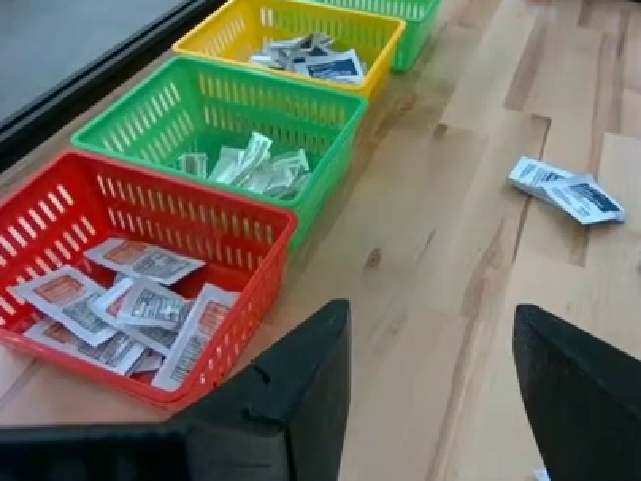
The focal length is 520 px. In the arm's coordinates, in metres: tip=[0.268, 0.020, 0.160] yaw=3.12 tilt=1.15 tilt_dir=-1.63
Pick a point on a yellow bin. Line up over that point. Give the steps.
Yellow bin: at (257, 18)
Going straight down, the gripper lands: below the picture
Gap right in the picture ≈ -0.123 m
Gap up in the picture ≈ 0.406 m
Picture right, in the arm's axes = (cos(yaw), sin(yaw)) = (cos(3.12), sin(3.12)) = (-1.000, 0.022)
Picture up, in the arm's axes = (-sin(yaw), cos(yaw)) = (-0.022, -1.000)
Move = gap right * picture right + gap up * picture up = -0.123 * (-1.000, 0.022) + 0.406 * (-0.022, -1.000) = (0.114, -0.409) m
New position = tip + move = (0.268, 0.020) + (0.114, -0.409) = (0.382, -0.389) m
Distance to move = sqrt(0.114^2 + (-0.409)^2) = 0.425 m
Lined up before the move (within 0.02 m)? 0.425 >= 0.02, so no
